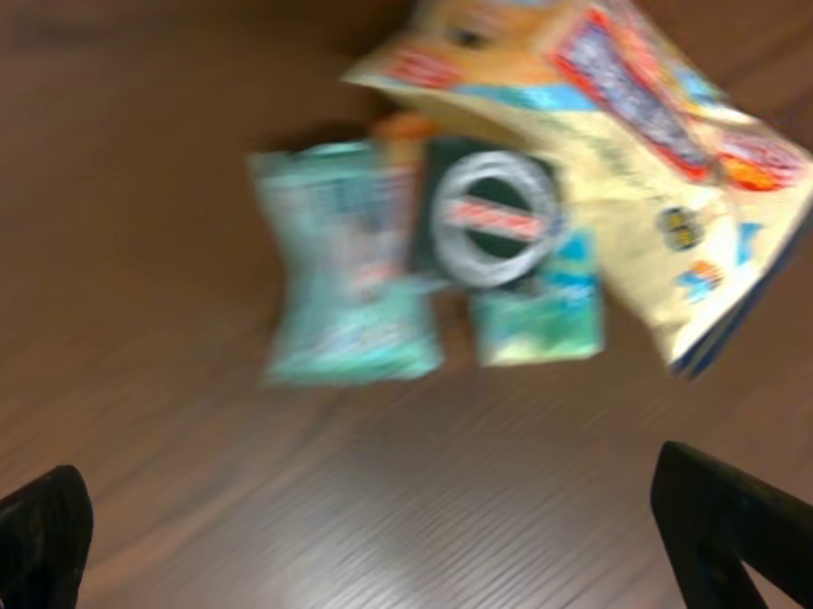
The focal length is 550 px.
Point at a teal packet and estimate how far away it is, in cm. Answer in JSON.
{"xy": [356, 337], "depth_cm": 26.9}
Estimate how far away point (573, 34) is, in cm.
24.1
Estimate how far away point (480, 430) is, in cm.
30.1
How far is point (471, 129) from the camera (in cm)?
25.4
